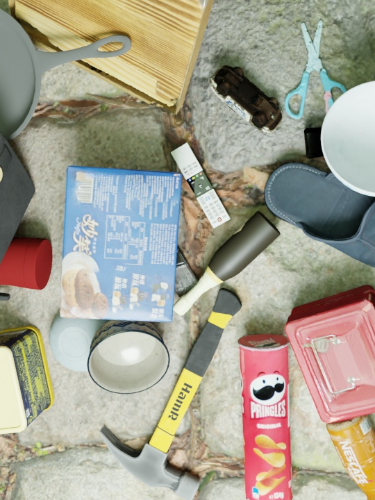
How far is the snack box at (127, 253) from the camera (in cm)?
87.8
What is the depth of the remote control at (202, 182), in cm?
90.5
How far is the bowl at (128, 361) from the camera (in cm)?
91.1
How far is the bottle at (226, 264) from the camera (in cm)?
89.6
